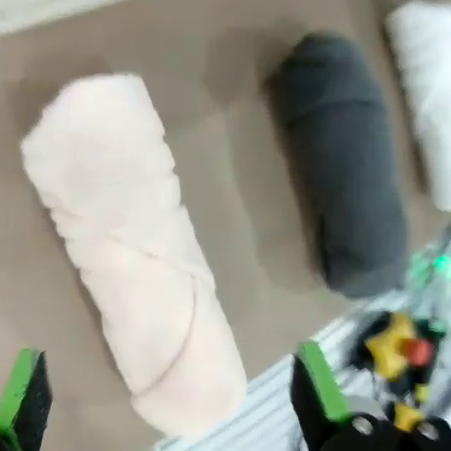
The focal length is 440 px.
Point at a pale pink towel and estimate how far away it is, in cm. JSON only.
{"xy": [135, 246], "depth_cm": 22.1}
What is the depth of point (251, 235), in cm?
33.7
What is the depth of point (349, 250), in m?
0.32
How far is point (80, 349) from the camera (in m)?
0.29
